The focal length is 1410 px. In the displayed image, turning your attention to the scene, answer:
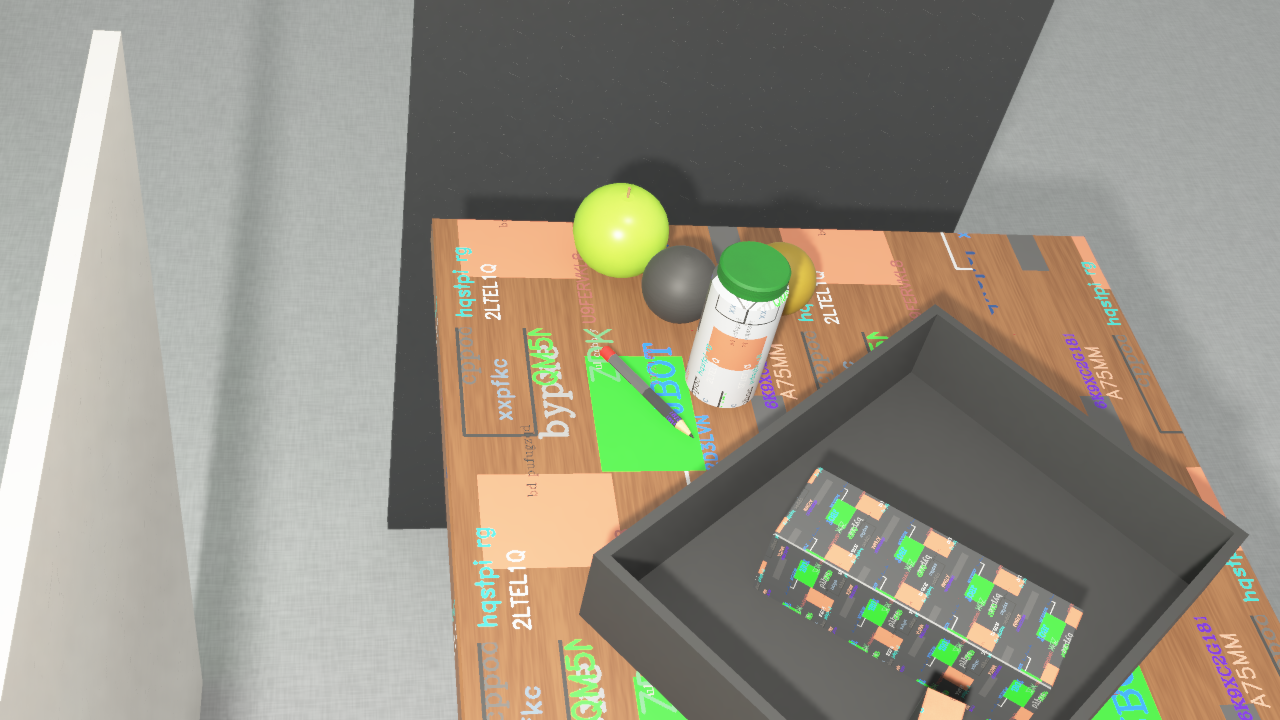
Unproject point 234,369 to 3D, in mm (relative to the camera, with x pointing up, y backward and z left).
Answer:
(-15, -2156, 621)

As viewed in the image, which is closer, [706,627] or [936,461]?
[706,627]

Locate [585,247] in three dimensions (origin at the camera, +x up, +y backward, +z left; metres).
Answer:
(0.096, -1.204, 0.047)

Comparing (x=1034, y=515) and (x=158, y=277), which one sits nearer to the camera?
(x=1034, y=515)

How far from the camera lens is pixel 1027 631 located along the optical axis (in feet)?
3.170

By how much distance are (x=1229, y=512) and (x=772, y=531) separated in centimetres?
149.1

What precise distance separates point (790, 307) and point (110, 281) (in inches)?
21.56

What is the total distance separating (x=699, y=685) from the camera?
92.6 centimetres

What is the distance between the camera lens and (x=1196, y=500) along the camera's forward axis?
3.512 ft

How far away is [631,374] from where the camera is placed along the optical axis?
1154 mm

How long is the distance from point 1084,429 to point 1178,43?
247.1 cm

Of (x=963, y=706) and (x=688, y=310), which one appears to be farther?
(x=688, y=310)

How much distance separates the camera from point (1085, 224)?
9.014 ft

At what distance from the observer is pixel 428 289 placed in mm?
1662

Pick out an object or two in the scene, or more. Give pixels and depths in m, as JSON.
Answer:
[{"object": "box", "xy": [918, 599], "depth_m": 0.970}, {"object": "pencil", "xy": [645, 390], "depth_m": 1.145}]

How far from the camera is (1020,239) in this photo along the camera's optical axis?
4.500 ft

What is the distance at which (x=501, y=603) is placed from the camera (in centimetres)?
99.7

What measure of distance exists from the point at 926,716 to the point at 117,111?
0.736 m
